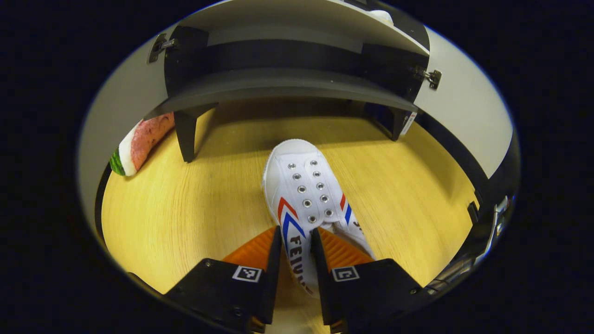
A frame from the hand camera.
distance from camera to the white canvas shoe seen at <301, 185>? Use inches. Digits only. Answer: 5.8
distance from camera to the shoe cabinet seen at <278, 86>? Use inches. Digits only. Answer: 5.0
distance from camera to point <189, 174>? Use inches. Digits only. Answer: 7.6
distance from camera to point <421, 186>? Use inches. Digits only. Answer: 8.9
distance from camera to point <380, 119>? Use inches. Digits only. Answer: 13.6
